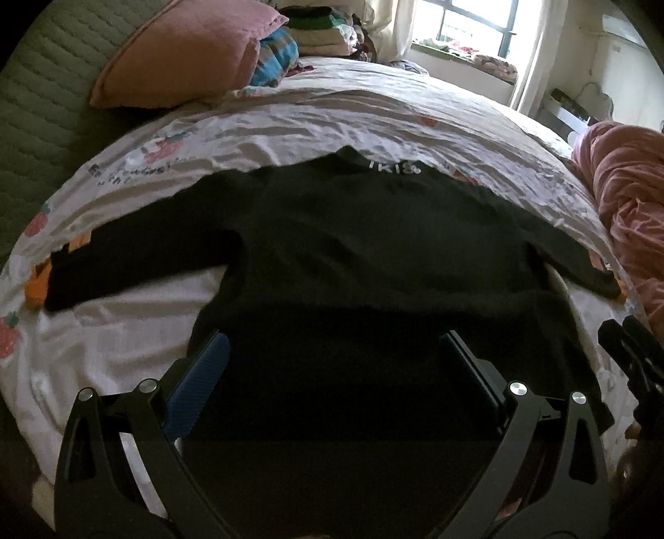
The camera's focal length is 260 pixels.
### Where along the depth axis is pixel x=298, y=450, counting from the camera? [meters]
0.131

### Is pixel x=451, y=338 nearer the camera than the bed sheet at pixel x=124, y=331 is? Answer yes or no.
Yes

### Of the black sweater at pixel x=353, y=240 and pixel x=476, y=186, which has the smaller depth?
black sweater at pixel x=353, y=240

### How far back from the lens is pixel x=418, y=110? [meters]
0.608

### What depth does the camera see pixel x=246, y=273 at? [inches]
8.4

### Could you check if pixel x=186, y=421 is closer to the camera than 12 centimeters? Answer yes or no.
Yes

